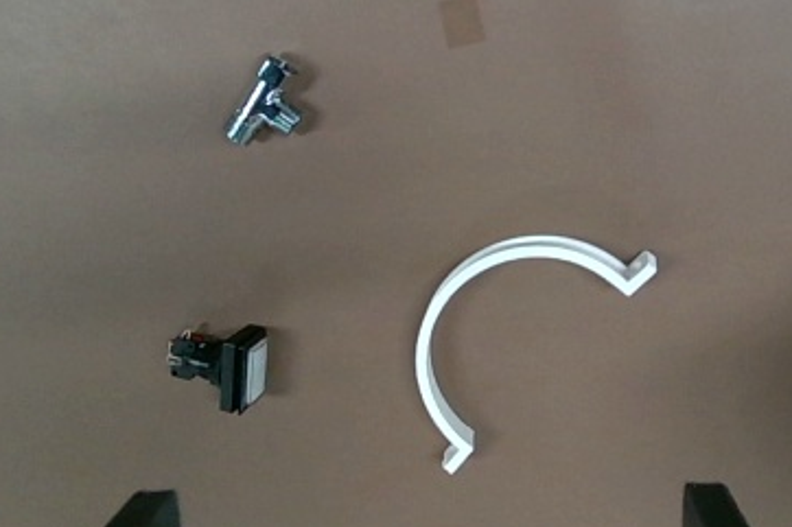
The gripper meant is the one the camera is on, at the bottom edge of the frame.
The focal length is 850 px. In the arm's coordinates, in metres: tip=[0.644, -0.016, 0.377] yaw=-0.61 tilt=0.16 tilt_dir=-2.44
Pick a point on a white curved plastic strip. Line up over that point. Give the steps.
White curved plastic strip: at (539, 248)
Spot straight below the gripper: (497, 137)
Gap right in the picture ≈ 0.026 m
Gap up in the picture ≈ -0.070 m
Picture right, in the arm's axes = (cos(yaw), sin(yaw)) = (cos(-0.61), sin(-0.61)) = (0.820, -0.573)
Picture up, in the arm's axes = (-sin(yaw), cos(yaw)) = (0.573, 0.820)
Move = gap right * picture right + gap up * picture up = 0.026 * (0.820, -0.573) + (-0.070) * (0.573, 0.820) = (-0.019, -0.072) m
Target = tip + move = (0.644, -0.016) + (-0.019, -0.072) = (0.625, -0.088) m
Length of the move = sqrt((-0.019)^2 + (-0.072)^2) = 0.074 m
Already lined up (within 0.02 m)? 0.074 >= 0.02, so no
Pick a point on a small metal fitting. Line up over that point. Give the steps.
Small metal fitting: at (261, 108)
Spot straight below the gripper: (497, 137)
Gap right in the picture ≈ -0.144 m
Gap up in the picture ≈ 0.023 m
Picture right, in the arm's axes = (cos(yaw), sin(yaw)) = (cos(-0.61), sin(-0.61)) = (0.820, -0.573)
Picture up, in the arm's axes = (-sin(yaw), cos(yaw)) = (0.573, 0.820)
Move = gap right * picture right + gap up * picture up = -0.144 * (0.820, -0.573) + 0.023 * (0.573, 0.820) = (-0.105, 0.101) m
Target = tip + move = (0.644, -0.016) + (-0.105, 0.101) = (0.539, 0.085) m
Length of the move = sqrt((-0.105)^2 + 0.101^2) = 0.146 m
Already lined up (within 0.02 m)? 0.146 >= 0.02, so no
